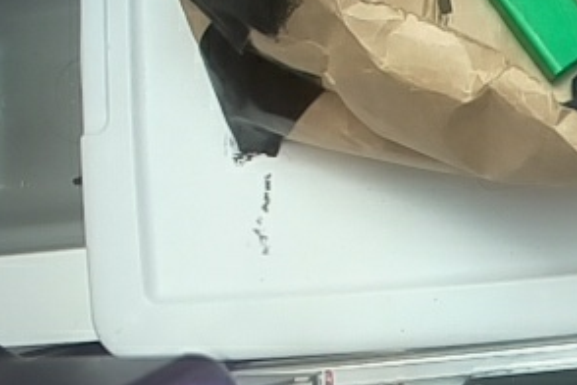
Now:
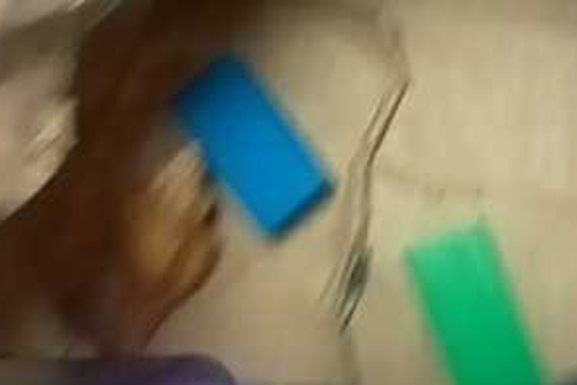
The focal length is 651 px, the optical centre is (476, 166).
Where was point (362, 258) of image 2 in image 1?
out of view
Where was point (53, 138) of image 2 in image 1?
out of view
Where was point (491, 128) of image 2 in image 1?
out of view
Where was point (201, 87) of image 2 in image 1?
out of view
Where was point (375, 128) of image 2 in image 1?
out of view
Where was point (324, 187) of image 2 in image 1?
out of view
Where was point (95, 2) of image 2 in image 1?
out of view
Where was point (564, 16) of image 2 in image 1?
out of view
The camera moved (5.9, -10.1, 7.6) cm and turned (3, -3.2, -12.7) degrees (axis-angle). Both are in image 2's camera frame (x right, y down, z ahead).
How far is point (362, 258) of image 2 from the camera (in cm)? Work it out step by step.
In image 1: out of view, so can't triangulate
Estimated depth ≈ 23.1 cm
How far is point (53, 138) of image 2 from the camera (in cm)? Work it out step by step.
In image 1: out of view, so can't triangulate
Estimated depth ≈ 15.4 cm
